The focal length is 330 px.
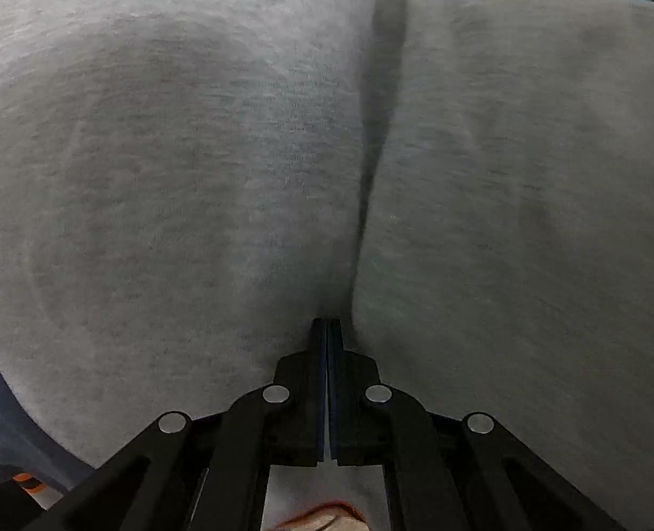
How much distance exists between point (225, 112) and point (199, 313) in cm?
7.1

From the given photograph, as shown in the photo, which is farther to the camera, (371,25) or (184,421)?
(371,25)

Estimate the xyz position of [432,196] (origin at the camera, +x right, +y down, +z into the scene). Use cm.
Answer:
(3.9, -2.5, 11.7)

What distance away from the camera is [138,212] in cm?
9.8

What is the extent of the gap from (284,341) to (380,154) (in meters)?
0.082

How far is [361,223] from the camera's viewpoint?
5.02 inches

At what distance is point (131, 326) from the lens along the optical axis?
0.102 meters

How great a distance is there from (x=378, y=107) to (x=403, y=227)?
0.160 feet

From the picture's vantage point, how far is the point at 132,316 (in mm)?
102

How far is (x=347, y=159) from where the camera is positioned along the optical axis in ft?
0.389

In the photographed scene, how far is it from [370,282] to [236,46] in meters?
0.105

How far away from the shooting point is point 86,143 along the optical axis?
0.287 feet

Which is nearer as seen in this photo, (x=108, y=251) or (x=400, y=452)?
(x=400, y=452)

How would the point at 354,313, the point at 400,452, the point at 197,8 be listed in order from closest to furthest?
1. the point at 400,452
2. the point at 197,8
3. the point at 354,313

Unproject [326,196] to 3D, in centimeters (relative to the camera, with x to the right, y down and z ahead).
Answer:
(0.0, -2.5, 11.9)

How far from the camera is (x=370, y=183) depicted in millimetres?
124

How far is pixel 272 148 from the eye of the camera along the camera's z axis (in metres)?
0.109

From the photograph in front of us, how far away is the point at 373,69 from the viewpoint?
0.116 m

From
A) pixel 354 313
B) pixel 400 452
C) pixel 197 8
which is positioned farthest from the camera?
pixel 354 313

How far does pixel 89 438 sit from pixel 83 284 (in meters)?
0.070

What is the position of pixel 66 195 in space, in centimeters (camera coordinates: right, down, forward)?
(-9.4, -2.4, 8.9)

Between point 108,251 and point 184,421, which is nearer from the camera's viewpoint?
point 184,421

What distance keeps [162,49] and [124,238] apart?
0.226 feet
